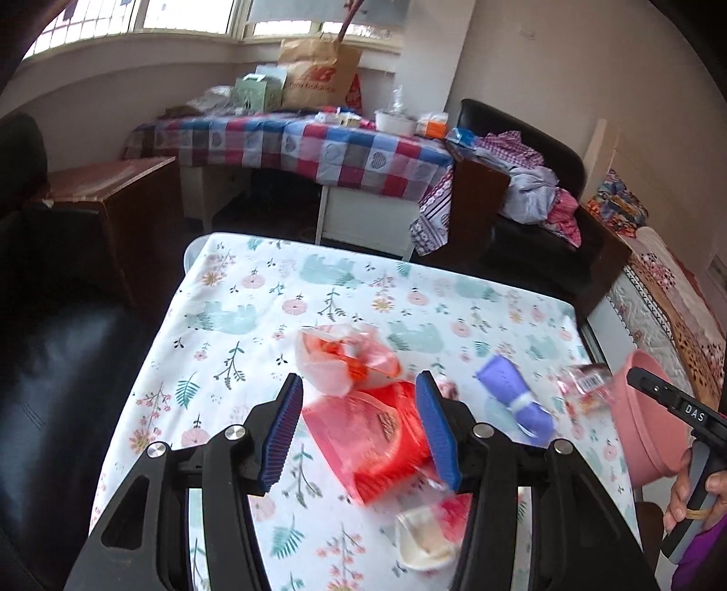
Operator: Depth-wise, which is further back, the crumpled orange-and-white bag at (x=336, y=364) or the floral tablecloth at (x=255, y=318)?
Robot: the floral tablecloth
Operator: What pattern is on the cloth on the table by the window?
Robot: Checkered
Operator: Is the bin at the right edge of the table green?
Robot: No, it's pink.
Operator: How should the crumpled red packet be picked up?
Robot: Pinch a raised fold gently and lift slowly, since it is thin and flexible.
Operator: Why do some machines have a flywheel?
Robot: A flywheel stores rotational energy and helps keep the machine's speed steady.
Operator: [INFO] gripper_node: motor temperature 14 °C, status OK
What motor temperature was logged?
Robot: 14 °C
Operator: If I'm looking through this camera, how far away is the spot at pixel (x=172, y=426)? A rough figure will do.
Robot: 156 mm
